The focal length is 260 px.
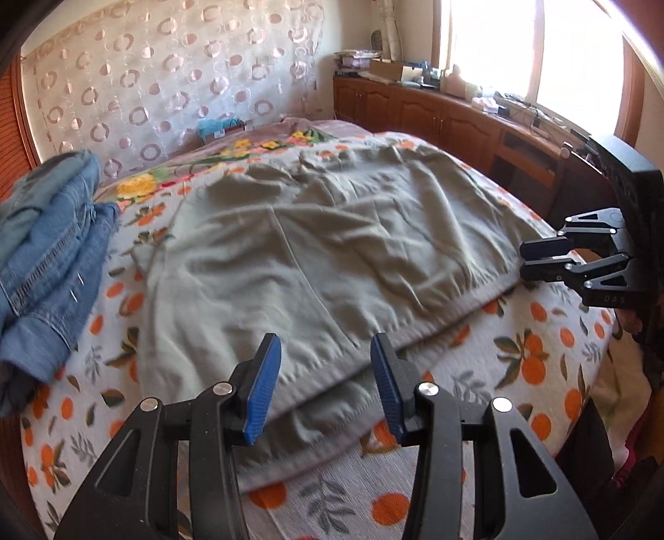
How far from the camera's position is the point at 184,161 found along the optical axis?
3.274ft

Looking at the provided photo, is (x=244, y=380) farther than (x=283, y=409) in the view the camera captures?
No

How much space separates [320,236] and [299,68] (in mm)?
2137

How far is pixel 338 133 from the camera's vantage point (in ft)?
3.795

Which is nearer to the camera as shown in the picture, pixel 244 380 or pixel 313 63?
pixel 244 380

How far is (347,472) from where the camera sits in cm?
10.9

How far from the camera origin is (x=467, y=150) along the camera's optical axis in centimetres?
115.1

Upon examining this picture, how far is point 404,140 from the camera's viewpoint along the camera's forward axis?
1.331 feet

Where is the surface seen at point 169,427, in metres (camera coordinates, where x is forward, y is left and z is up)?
(0.060, 0.050, -0.048)

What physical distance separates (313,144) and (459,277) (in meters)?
0.313

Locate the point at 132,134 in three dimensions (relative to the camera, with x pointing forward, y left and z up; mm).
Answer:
(1237, 1410, 1045)

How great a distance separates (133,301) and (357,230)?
0.689ft

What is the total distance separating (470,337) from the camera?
15.9 centimetres

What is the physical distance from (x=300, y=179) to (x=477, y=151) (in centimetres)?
132.2

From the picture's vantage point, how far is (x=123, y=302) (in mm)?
179

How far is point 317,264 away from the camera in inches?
7.50

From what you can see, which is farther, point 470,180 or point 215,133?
point 215,133

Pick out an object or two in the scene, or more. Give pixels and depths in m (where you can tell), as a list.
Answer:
- orange-fruit print sheet (519, 357): 0.144 m
- patterned headboard cover (166, 75)
